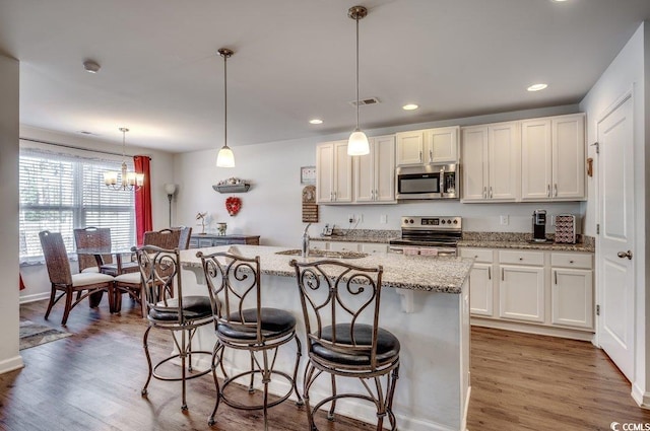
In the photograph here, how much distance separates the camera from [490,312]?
366cm

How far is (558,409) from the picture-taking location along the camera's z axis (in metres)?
2.15

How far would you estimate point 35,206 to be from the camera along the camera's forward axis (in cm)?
480

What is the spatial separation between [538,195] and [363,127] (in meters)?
2.28

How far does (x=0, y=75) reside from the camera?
263 cm

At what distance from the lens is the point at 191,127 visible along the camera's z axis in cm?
473

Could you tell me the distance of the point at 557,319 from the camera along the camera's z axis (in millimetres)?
3377

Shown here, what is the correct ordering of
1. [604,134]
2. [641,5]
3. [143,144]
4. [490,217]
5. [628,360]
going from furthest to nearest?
[143,144] → [490,217] → [604,134] → [628,360] → [641,5]

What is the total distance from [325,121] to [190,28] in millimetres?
2357

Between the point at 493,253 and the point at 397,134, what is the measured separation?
1779mm

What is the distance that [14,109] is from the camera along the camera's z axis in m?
2.72

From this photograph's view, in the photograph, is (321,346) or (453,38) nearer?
(321,346)

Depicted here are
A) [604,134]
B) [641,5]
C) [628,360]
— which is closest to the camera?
[641,5]

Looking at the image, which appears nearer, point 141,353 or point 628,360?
point 628,360

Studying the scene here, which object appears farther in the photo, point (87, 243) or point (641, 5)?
point (87, 243)

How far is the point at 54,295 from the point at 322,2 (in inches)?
169

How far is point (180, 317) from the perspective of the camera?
216 cm

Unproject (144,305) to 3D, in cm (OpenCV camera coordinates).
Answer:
(-210, 105, 404)

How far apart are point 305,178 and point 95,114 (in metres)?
2.77

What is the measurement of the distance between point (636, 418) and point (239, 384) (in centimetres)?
247

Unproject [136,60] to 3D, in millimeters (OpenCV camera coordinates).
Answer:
(-1476, -1217, 2725)

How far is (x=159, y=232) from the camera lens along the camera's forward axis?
4.17 metres

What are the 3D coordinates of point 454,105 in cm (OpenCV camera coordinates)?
(142, -120, 381)
